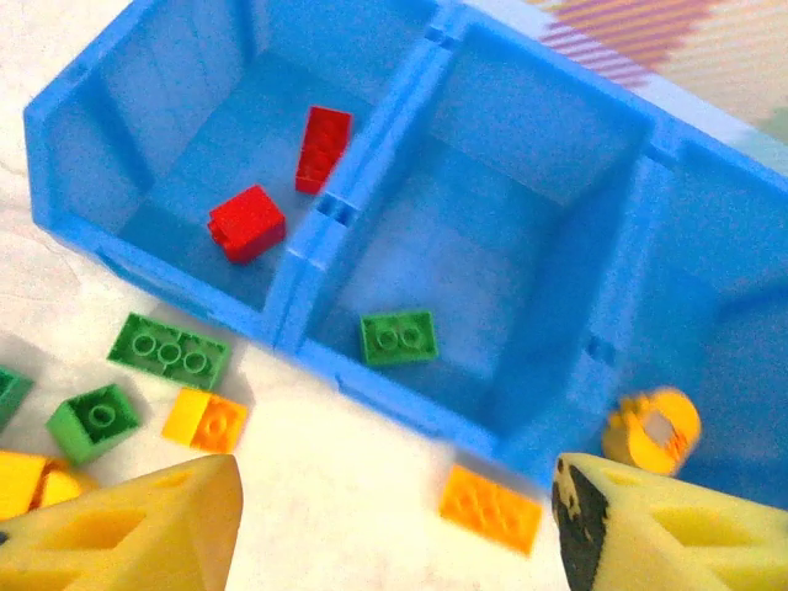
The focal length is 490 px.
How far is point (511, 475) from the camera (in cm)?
32.8
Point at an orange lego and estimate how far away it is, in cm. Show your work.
Location: (490, 509)
Edge pixels: (443, 488), (536, 531)
Span in the image = √((536 - 443)² + (531 - 488)²) = 102 px
True span ≈ 6.5 cm
Distance = focal length × true span / span in the image = 490 × 6.5 / 102 = 31.2 cm
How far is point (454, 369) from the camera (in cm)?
34.0
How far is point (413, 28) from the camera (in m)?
0.32
